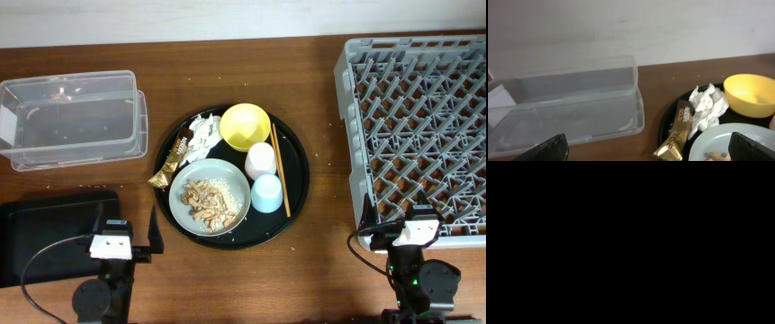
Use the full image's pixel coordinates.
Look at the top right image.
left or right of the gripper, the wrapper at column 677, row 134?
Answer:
right
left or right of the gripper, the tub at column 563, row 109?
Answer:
left
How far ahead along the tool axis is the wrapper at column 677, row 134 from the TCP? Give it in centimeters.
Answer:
about 14.7 centimeters
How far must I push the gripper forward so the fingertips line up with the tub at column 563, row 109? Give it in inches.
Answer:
about 6.3 inches
